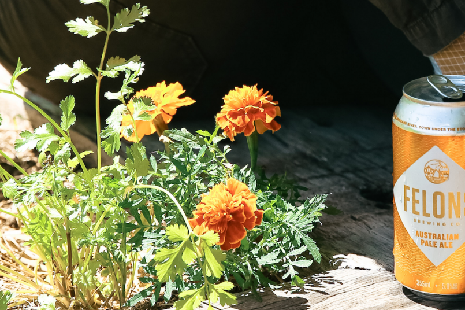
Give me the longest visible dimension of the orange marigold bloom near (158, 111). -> about 1.8 inches
